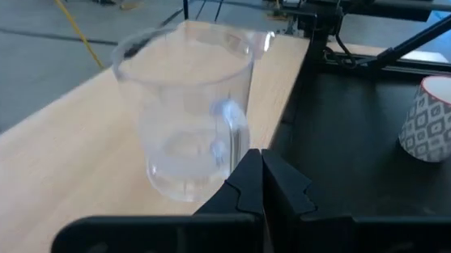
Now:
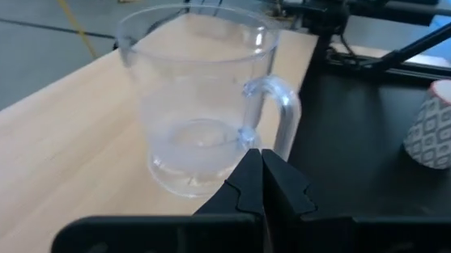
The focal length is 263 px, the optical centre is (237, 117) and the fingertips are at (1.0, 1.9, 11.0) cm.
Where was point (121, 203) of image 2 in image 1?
[123, 207]
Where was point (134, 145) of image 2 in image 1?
[136, 153]
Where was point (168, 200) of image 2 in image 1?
[166, 203]
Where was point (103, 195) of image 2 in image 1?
[105, 202]
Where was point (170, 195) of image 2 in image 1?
[168, 199]
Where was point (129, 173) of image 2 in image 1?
[131, 180]
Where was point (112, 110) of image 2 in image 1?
[118, 119]
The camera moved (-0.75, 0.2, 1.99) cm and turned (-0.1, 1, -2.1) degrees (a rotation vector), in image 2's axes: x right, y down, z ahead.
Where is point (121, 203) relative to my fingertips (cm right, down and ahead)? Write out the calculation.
In image 1: (123, 207)
Lens distortion: small
Corrected for the turn = (123, 207) rotated by (0.1, -1, 2.1) degrees = (114, 203)
Parallax in x = 114 - 121 = -7 px, too small to triangulate
Depth ≈ 14.3 cm
Right of the camera = (x - centre x) * depth / focal length = (121 - 237) * 14.3 / 263 = -6.3 cm
Down from the camera = (y - centre y) * depth / focal length = (203 - 117) * 14.3 / 263 = 4.7 cm
From the fingertips = (right, down, depth) - fingertips = (-6.3, 4.7, 14.3) - (1.0, 1.9, 11.0) = (-7.3, 2.8, 3.3) cm
Between the fingers? no
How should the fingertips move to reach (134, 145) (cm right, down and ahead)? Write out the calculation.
In image 1: (136, 153)
Lens distortion: small
Corrected for the turn = (136, 153) rotated by (0.1, -1, 2.1) degrees = (129, 149)
Parallax in x = 129 - 134 = -5 px, too small to triangulate
Depth ≈ 17.7 cm
Right of the camera = (x - centre x) * depth / focal length = (134 - 237) * 17.7 / 263 = -6.9 cm
Down from the camera = (y - centre y) * depth / focal length = (145 - 117) * 17.7 / 263 = 1.9 cm
From the fingertips = (right, down, depth) - fingertips = (-6.9, 1.9, 17.7) - (1.0, 1.9, 11.0) = (-7.9, 0.0, 6.7) cm
Between the fingers? no
